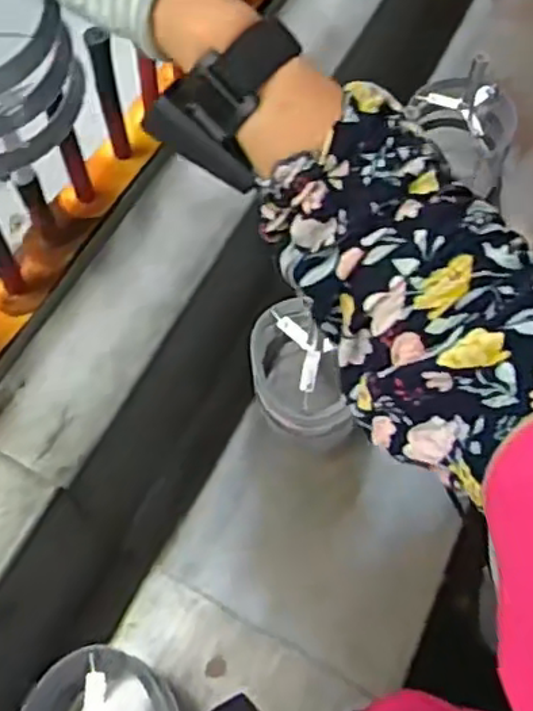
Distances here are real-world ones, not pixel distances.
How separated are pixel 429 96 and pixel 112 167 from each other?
37.5 cm

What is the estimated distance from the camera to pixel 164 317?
2.055 ft

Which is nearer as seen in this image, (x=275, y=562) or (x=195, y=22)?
(x=195, y=22)

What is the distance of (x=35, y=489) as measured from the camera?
57.3cm

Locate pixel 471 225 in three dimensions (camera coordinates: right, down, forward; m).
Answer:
(0.090, -0.058, 0.337)

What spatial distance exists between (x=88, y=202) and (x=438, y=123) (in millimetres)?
413

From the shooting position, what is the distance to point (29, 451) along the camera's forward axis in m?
0.579

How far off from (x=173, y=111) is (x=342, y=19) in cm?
46.0

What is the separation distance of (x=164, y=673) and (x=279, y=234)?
458 mm

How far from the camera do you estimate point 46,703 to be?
0.604 metres

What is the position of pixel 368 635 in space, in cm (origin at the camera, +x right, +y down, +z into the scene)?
(8.8, 23.4, 71.4)

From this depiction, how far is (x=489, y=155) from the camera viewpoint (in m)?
0.884

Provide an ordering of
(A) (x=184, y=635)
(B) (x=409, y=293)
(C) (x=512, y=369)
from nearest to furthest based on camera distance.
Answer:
1. (C) (x=512, y=369)
2. (B) (x=409, y=293)
3. (A) (x=184, y=635)

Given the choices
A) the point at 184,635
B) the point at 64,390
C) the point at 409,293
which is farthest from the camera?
the point at 184,635

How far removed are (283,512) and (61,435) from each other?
24.0cm

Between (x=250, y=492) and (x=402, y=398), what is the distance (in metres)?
0.420

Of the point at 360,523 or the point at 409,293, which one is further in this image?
the point at 360,523

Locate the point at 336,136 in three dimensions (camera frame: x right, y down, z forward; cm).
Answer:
(3.1, -9.7, 33.2)

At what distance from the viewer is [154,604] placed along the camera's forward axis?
720 mm

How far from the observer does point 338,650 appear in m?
0.721

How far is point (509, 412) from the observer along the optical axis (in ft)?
0.976

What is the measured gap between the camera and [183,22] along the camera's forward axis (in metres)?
0.344

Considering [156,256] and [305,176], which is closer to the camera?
[305,176]
